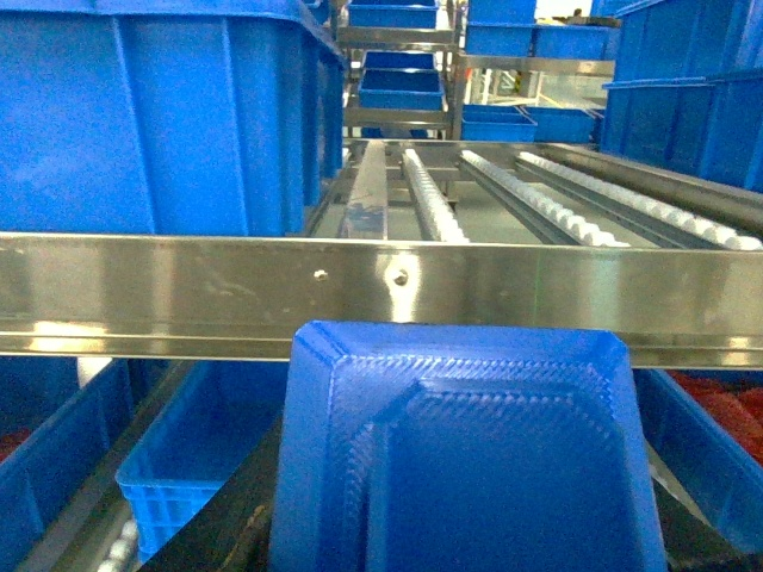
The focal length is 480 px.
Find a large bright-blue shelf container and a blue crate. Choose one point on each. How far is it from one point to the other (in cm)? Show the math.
Large bright-blue shelf container: pixel (75, 423), depth ≈ 80.0 cm
Blue crate: pixel (539, 402), depth ≈ 6.4 cm
Offset across the image ≈ 57.8 cm
Depth offset = 80.0 - 6.4 = 73.6 cm
Total distance = √(offset across the image² + depth offset²) = √(57.8² + 73.6²) = 93.6 cm
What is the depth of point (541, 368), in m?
0.065
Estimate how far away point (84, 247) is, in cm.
32.1
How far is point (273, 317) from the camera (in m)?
0.348
